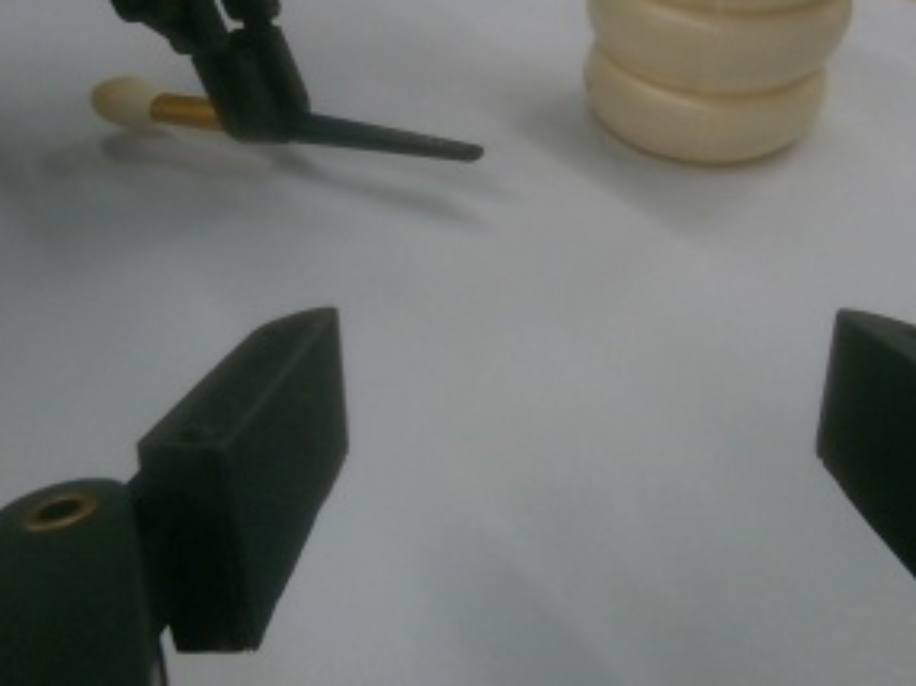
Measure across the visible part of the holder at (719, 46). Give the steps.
Physical span ≈ 9.2 cm
Edge pixels: (594, 40), (840, 40)
Span in the image = 840 − 594 = 246 px
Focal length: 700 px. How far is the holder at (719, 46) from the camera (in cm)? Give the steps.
Distance from the camera = focal length × physical span ÷ span in the image = 700 × 9.2 ÷ 246 = 26.2 cm
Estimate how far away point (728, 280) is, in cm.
24.5
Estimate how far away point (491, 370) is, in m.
0.219
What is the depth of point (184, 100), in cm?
29.5
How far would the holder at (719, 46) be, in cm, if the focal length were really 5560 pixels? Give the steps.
Distance from the camera = focal length × physical span ÷ span in the image = 5560 × 9.2 ÷ 246 = 207.9 cm
